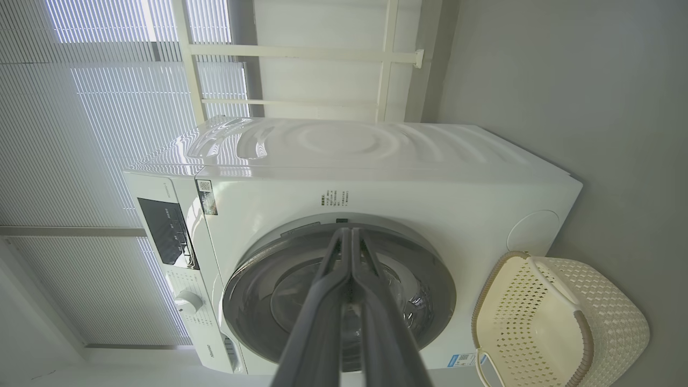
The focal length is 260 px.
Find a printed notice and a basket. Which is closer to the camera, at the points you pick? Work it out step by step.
Printed notice: pixel (335, 198), depth ≈ 43.8 cm
Basket: pixel (560, 327), depth ≈ 51.2 cm
Comparison: 43.8 < 51.2
Answer: printed notice
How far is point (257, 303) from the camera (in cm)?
51.9
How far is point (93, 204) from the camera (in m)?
1.311
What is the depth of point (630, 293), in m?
0.375
